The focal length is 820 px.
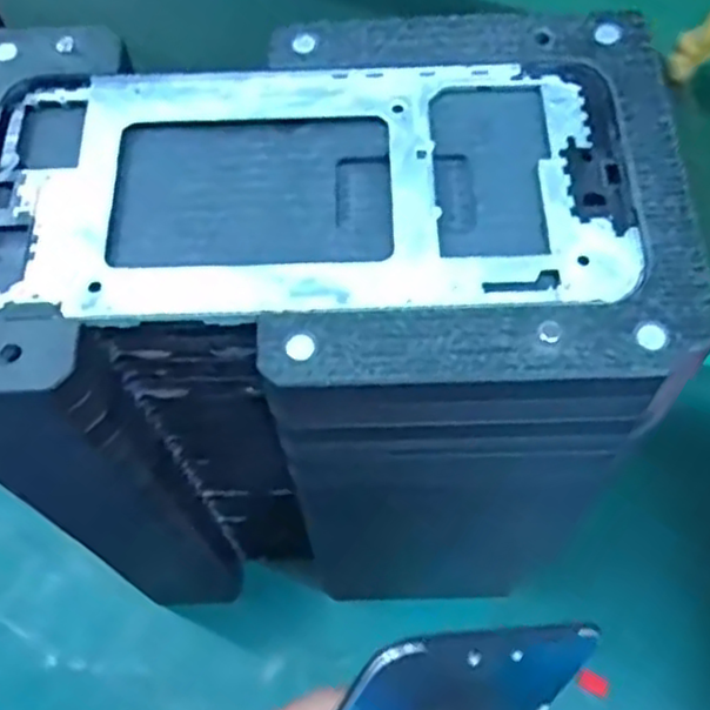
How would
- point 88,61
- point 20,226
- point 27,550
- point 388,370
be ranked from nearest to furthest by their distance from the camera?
point 388,370 < point 20,226 < point 88,61 < point 27,550

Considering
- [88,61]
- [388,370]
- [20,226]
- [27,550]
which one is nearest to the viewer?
[388,370]

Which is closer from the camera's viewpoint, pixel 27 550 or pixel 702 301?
pixel 702 301

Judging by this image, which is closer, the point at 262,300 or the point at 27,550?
the point at 262,300

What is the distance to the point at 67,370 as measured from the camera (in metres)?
0.18

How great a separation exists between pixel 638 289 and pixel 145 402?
0.444 ft

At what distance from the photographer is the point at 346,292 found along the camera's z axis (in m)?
0.19

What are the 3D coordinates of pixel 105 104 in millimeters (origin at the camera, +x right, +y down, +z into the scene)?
(-67, -67, 221)

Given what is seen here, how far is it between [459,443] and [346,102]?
3.73 inches

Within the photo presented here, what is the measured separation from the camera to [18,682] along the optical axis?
38.3cm

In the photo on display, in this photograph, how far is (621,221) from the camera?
0.20 metres

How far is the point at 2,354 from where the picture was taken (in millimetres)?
183

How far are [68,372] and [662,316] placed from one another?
0.13 meters

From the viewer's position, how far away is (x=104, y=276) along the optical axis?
7.67 inches

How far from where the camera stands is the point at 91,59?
0.22 metres

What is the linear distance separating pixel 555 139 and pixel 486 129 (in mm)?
18

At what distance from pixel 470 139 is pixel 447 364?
0.231 feet

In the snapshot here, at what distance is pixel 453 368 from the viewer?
0.18 metres

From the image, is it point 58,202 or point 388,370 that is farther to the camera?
point 58,202

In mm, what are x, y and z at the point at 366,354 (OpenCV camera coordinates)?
(2, 0, 180)

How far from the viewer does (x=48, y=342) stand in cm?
18.4

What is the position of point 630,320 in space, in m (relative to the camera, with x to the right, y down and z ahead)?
(0.062, -0.008, 0.183)
